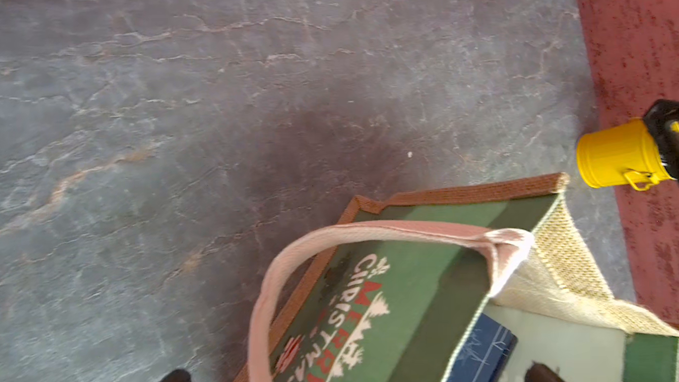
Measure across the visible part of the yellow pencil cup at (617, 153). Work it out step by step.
Physical size: about 8.8 cm
Opposite edges: (609, 128), (628, 183)
Size in pixels = sqrt((628 - 609)^2 + (183 - 128)^2) = 58 px
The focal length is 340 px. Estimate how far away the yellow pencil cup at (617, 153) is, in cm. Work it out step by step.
Depth = focal length * physical size / size in pixels = 340 * 8.8 / 58 = 51.6 cm
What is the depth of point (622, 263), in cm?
62.5
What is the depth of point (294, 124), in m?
0.370
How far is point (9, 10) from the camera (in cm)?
27.4
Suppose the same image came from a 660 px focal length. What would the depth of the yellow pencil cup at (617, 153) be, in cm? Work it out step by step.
Depth = focal length * physical size / size in pixels = 660 * 8.8 / 58 = 100.1 cm
